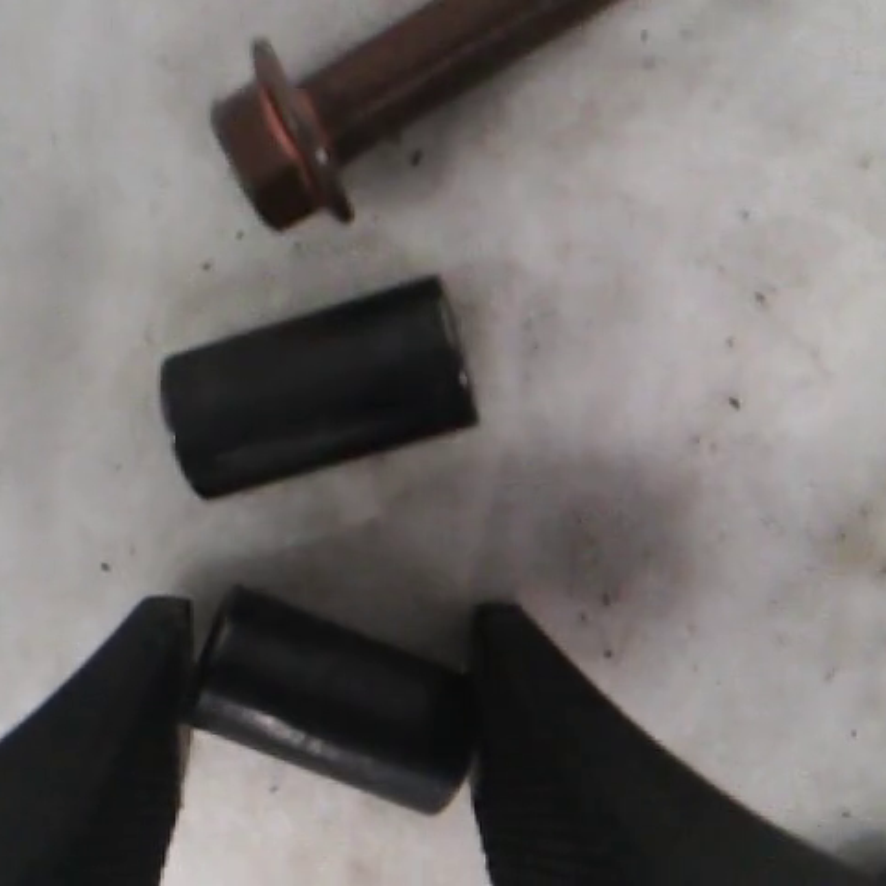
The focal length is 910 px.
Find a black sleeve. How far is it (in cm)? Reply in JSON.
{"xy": [335, 702], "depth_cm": 10.6}
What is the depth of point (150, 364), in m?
0.114
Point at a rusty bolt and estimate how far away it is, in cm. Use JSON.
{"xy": [281, 133], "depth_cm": 9.1}
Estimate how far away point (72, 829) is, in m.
0.067
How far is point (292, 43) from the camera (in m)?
0.102
